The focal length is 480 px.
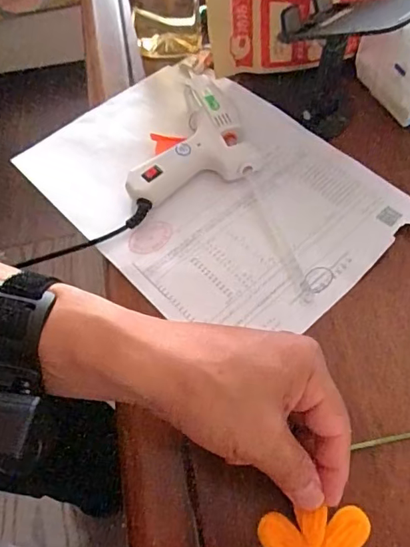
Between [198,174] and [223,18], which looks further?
[223,18]

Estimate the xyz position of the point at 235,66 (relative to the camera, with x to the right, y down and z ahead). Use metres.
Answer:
(0.032, -0.201, 0.490)

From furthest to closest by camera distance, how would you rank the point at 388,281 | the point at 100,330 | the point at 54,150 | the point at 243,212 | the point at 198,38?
the point at 198,38, the point at 54,150, the point at 243,212, the point at 388,281, the point at 100,330

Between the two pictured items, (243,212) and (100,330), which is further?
(243,212)

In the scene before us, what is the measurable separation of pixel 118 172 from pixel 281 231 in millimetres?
154

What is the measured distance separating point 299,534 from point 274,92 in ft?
1.27

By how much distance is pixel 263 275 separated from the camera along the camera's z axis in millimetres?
366

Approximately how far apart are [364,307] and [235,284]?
3.80 inches

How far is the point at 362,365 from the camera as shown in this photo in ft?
1.06

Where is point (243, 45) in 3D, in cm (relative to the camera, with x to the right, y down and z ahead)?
(3.8, -21.5, 47.7)

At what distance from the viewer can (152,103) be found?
1.565 feet

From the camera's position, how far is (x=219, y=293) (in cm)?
36.1

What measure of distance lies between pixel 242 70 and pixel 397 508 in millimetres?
410

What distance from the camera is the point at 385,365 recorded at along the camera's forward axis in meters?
0.32

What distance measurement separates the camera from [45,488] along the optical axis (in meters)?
0.43

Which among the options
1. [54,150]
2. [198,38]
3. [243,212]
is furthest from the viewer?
[198,38]

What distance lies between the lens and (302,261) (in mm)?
369

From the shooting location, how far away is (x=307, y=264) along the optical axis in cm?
36.7

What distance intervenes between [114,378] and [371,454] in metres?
0.17

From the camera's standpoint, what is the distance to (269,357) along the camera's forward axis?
24.1 centimetres

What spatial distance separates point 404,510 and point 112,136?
0.39 m

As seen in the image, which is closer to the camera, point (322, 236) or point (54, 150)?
point (322, 236)

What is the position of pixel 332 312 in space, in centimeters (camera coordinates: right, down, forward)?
(9.4, 3.0, 34.7)
